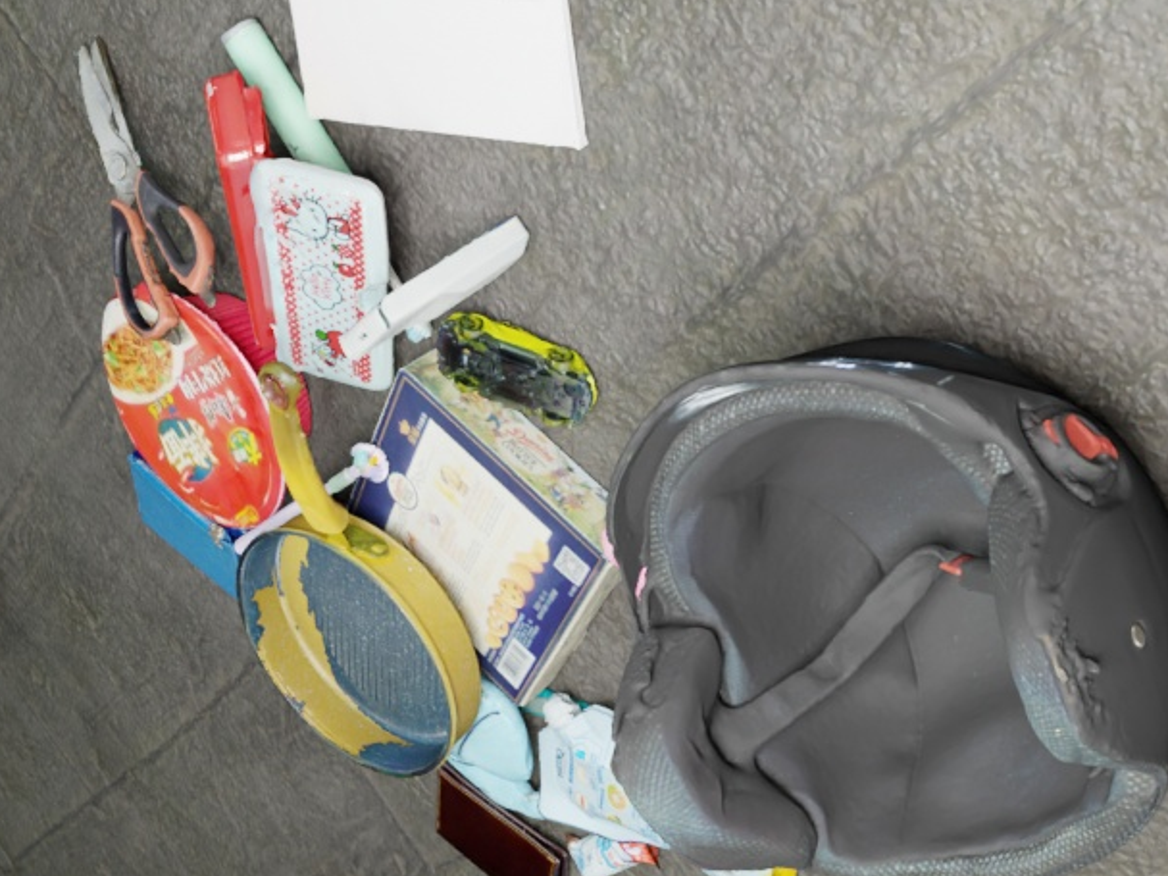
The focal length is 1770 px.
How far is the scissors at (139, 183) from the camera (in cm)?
119.7
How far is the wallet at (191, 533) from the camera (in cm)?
142.2
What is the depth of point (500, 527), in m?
1.121
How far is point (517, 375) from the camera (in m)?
1.033
